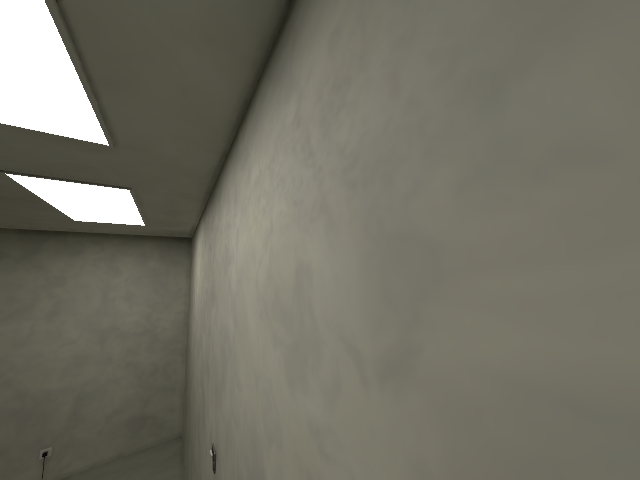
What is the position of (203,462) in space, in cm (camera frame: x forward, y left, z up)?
(139.5, 72.1, -137.7)

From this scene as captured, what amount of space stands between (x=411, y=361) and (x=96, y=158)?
1.770 m

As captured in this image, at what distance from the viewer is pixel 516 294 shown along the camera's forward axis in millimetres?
173

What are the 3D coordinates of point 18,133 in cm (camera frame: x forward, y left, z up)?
(102.3, 136.8, 48.3)

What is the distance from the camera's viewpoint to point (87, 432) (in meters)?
2.574

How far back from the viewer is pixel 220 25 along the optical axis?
63.3cm

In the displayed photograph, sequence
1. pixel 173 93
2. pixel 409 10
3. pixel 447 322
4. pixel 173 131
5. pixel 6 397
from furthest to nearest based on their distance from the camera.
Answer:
pixel 6 397
pixel 173 131
pixel 173 93
pixel 409 10
pixel 447 322

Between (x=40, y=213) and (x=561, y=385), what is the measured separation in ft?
11.052

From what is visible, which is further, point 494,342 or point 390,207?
point 390,207

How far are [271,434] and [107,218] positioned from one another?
275.2 centimetres

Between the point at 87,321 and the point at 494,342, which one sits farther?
the point at 87,321

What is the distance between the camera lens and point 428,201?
23.7 cm

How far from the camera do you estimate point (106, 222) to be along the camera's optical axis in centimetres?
241.2

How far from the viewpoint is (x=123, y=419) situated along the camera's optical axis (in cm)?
274.7

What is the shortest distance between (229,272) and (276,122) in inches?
27.61

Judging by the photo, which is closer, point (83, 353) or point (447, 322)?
point (447, 322)

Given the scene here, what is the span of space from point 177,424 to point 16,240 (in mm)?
2920

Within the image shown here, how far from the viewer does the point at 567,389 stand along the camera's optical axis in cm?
14.8

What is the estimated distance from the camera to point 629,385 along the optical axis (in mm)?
129

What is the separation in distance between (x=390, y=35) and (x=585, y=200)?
0.293m

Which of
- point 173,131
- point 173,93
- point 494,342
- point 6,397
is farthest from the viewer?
point 6,397

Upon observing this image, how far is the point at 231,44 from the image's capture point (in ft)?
2.246

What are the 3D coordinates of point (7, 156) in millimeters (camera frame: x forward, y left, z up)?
(1190, 1650, 441)
